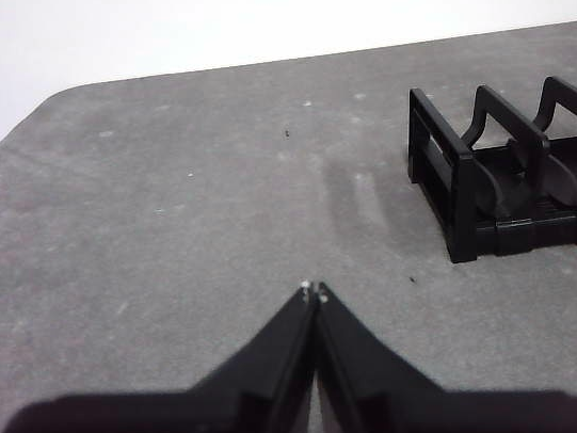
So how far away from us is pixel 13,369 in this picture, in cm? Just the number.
29

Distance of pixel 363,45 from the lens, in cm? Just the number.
77

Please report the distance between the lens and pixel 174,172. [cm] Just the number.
48

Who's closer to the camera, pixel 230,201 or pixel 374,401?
pixel 374,401

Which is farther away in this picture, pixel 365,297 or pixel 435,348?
pixel 365,297

